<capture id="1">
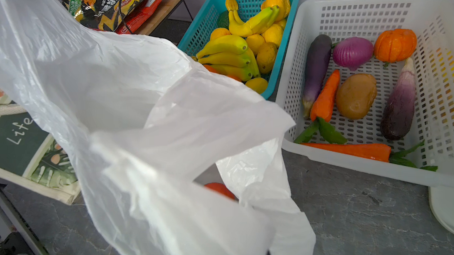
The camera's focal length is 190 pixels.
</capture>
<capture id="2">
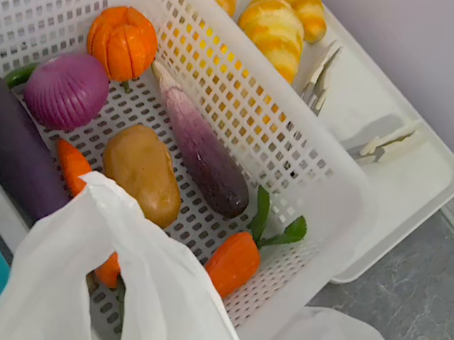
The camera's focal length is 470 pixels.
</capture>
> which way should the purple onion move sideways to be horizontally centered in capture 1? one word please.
Left.
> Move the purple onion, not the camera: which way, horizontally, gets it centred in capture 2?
Right.
